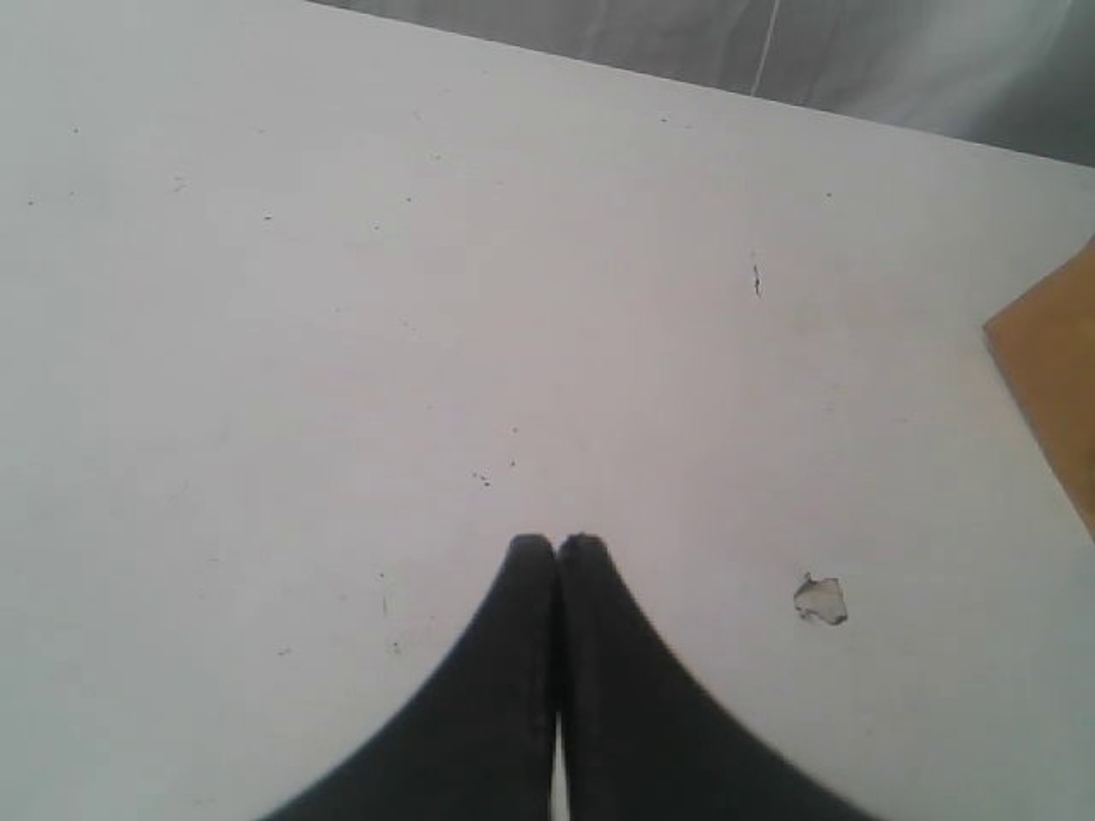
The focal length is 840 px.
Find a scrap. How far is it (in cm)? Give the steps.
Location: (820, 601)
Edges: (795, 594), (845, 604)
Apparent size = √((845 - 795)² + (604 - 594)²) = 51 px
Real size ≈ 2.0 cm
Depth = focal length · real size / apparent size = 840 · 2.0 / 51 = 32.9 cm
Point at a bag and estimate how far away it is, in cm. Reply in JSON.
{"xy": [1054, 368], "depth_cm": 40.0}
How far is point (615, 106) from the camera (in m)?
0.632
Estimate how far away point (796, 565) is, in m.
0.339
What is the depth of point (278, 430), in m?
0.352
